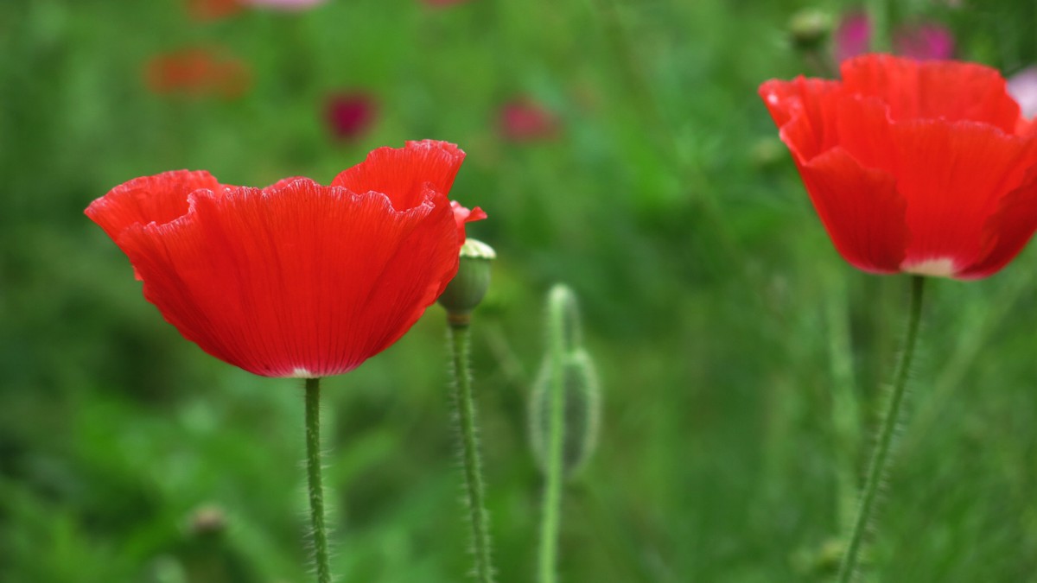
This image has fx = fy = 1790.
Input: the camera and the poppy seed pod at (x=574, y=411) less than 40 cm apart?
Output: Yes
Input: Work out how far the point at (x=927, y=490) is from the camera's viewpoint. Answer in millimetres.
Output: 372 mm
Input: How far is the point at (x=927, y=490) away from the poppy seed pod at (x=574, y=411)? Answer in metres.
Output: 0.119 m
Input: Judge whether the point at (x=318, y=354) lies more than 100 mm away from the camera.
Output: Yes
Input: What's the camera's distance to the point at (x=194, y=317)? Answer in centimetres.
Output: 22.4 cm
